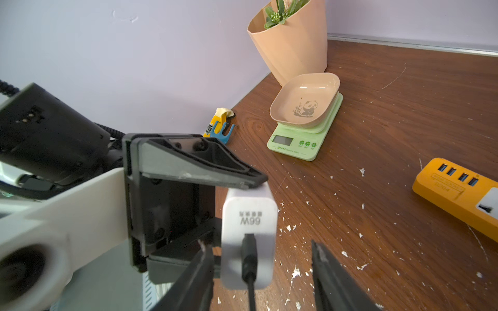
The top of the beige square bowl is 7 cm above the tabletop.
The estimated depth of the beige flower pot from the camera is 42 cm.
